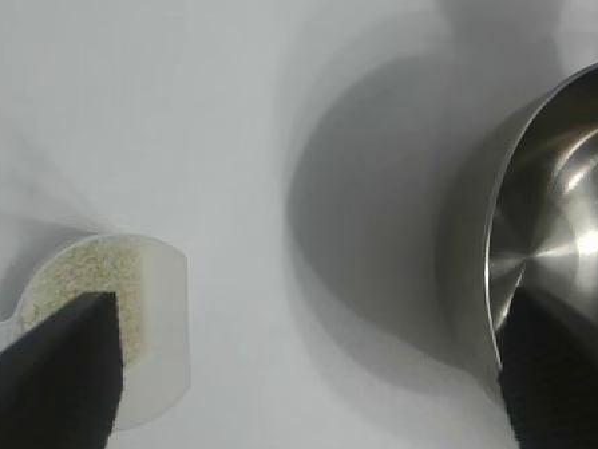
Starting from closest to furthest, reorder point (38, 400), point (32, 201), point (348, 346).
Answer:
1. point (38, 400)
2. point (32, 201)
3. point (348, 346)

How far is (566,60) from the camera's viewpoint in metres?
0.463

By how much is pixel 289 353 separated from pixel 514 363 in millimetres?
279

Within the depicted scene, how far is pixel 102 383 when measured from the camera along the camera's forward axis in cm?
11.3

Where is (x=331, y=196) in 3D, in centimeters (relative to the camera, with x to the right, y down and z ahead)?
(1.9, -1.7, 39.6)

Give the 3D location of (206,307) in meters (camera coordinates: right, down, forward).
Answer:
(-0.049, 0.043, 0.369)

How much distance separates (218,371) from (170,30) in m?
0.182

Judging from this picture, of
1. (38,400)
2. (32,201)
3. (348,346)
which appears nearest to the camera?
(38,400)

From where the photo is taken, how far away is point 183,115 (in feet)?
1.180

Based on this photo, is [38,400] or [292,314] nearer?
[38,400]

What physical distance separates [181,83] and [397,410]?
22.9cm

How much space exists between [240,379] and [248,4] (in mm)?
204

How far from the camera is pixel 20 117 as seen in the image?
326 millimetres

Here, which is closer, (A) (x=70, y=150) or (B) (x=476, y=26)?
(A) (x=70, y=150)

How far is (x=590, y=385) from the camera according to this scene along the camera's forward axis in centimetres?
9.0

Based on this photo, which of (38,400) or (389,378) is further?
(389,378)

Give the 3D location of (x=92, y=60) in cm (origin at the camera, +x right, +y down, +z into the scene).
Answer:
(-10.2, -8.1, 33.9)

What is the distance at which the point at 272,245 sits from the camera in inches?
15.04

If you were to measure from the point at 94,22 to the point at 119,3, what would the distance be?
1.6cm

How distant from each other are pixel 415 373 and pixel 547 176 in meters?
0.144

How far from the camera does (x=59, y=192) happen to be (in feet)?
1.103

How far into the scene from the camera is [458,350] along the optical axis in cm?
43.2

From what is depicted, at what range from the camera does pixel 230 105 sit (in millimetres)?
370
